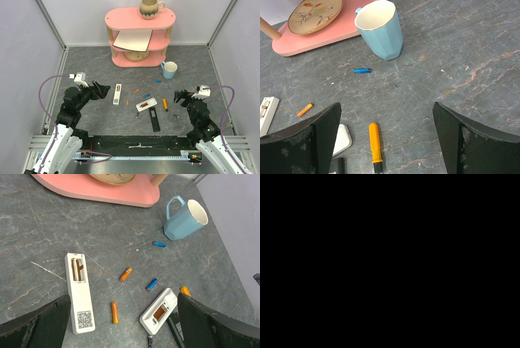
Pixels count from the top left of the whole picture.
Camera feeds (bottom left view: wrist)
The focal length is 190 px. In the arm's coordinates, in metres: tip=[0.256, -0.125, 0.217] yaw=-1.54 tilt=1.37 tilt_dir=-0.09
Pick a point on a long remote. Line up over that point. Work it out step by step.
Long remote: pixel (81, 296)
Spot straight below the gripper: (58, 334)
Gap right in the picture ≈ 0.023 m
Gap up in the picture ≈ 0.065 m
Picture right, in the arm's axes = (cos(yaw), sin(yaw)) = (cos(-1.54), sin(-1.54)) = (0.031, -1.000)
Picture up, in the arm's axes = (-sin(yaw), cos(yaw)) = (1.000, 0.031)
Move = gap right · picture right + gap up · picture up = 0.023 · (0.031, -1.000) + 0.065 · (1.000, 0.031) = (0.066, -0.021) m
Goal = tip + move = (0.256, -0.125) + (0.066, -0.021) = (0.322, -0.146) m
Length of the move = √(0.066² + (-0.021)²) = 0.069 m
Lined up before moving (within 0.02 m)? 0.069 ≥ 0.02, so no
